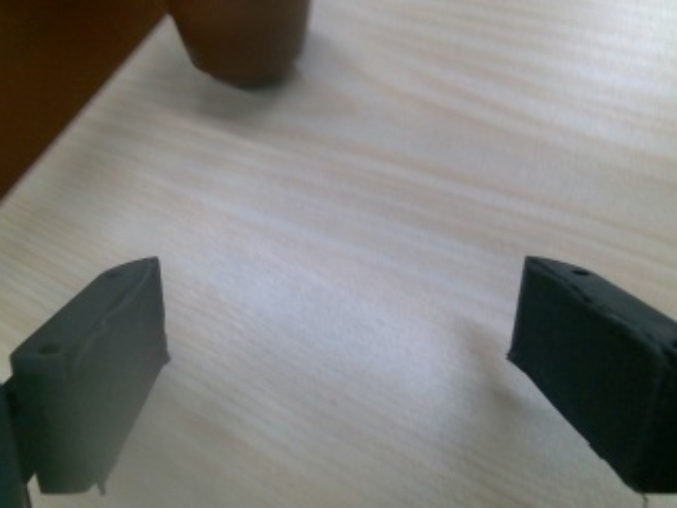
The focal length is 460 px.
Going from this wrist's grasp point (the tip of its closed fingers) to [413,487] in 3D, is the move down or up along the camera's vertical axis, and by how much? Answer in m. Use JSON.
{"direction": "down", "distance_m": 0.047}

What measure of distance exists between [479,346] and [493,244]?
0.099 ft

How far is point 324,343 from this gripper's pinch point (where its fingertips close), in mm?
19

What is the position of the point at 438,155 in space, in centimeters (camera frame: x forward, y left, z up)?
(14.8, -3.1, 3.1)

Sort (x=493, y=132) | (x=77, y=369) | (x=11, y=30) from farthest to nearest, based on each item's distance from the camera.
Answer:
(x=493, y=132) → (x=11, y=30) → (x=77, y=369)

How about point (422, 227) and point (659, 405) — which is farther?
point (422, 227)

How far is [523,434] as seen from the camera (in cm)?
11.5

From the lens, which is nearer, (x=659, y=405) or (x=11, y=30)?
(x=659, y=405)

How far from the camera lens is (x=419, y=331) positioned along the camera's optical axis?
125mm

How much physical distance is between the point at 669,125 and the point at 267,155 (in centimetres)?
12.6

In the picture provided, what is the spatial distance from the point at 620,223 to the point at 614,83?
0.172 ft

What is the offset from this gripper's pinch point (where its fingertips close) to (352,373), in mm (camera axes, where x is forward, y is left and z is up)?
(7, -4, -23)

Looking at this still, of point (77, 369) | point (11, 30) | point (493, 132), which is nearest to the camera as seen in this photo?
point (77, 369)

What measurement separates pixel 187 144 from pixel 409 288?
86 mm

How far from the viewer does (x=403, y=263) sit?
0.133m

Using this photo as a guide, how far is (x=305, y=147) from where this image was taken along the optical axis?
149 mm

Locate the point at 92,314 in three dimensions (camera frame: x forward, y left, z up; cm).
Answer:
(6.7, 3.8, -0.9)

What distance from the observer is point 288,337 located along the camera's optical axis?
0.124m

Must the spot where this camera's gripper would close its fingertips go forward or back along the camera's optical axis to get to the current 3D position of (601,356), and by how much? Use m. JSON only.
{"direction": "back", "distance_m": 0.038}

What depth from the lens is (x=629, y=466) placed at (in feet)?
0.233

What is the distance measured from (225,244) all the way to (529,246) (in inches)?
3.46

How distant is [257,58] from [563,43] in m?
0.106

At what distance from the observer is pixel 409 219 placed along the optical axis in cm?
13.9

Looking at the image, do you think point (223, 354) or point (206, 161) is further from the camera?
point (206, 161)

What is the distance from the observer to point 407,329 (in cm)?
12.5

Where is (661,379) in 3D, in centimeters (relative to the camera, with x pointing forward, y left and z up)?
(6.5, -4.3, -1.7)

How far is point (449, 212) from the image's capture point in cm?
14.0
